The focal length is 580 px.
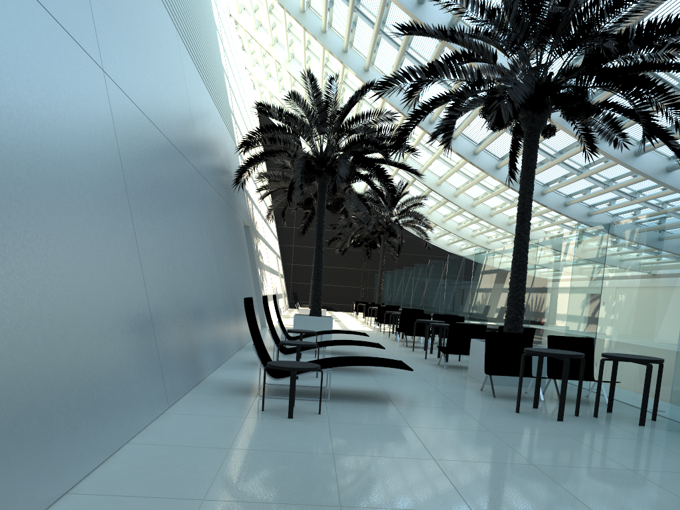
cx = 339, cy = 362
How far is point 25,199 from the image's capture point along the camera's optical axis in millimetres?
3482

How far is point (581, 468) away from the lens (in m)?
4.72

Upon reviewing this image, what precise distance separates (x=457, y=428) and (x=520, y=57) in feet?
17.4

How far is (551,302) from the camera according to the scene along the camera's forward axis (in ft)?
36.1

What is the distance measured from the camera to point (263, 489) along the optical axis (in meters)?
3.72

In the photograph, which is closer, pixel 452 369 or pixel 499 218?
pixel 452 369

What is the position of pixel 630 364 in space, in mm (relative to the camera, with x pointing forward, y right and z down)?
(8191, 4110, 21)

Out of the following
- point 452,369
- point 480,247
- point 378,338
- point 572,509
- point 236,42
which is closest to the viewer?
point 572,509

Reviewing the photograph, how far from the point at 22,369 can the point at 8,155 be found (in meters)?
1.27

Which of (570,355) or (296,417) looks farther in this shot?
(570,355)

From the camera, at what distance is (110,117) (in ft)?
17.9

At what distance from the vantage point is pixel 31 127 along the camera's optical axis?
146 inches

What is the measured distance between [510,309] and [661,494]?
5.73 meters

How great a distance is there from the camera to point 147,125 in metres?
6.89

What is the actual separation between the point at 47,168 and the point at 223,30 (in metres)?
19.7

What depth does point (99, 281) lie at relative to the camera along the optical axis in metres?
4.49

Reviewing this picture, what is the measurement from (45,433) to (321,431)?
258cm

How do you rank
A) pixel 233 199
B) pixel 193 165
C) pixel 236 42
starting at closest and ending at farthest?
pixel 193 165 < pixel 233 199 < pixel 236 42

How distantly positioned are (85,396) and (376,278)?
3397 cm

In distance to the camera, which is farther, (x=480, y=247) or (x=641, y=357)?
(x=480, y=247)

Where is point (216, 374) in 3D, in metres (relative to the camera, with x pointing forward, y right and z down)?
(8.35, -1.79, 0.17)

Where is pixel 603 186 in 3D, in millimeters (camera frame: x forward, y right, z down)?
(18111, 8257, -5520)

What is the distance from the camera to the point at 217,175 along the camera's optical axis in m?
12.6
